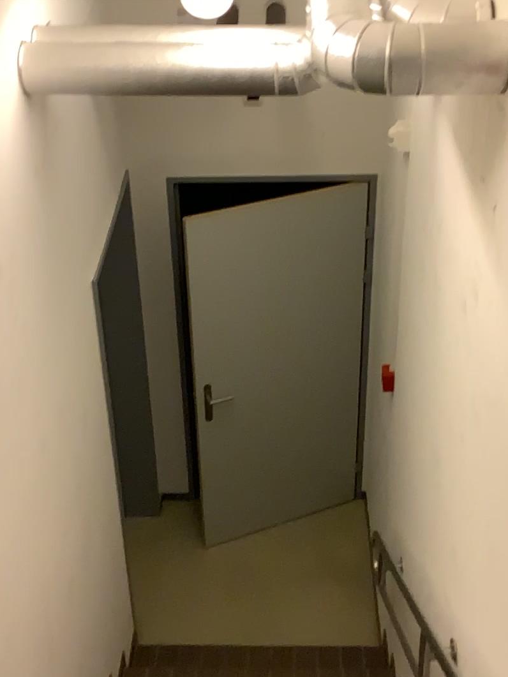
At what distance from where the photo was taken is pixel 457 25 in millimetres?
2051

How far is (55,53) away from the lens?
2.85 metres

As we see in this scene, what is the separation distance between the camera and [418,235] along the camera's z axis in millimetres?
3398

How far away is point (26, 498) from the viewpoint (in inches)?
114

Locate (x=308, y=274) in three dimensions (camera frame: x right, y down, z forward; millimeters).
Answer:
(268, -316, 4942)

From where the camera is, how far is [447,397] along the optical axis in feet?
9.50

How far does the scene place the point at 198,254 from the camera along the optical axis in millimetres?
4611

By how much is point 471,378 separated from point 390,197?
7.15 ft

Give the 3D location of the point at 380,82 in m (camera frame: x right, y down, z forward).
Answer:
(0.28, -0.56, 2.19)

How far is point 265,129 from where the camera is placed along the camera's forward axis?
184 inches

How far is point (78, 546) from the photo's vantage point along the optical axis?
356cm

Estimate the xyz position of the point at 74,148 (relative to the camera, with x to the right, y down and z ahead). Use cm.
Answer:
(-63, -66, 357)

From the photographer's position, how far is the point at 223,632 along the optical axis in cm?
486
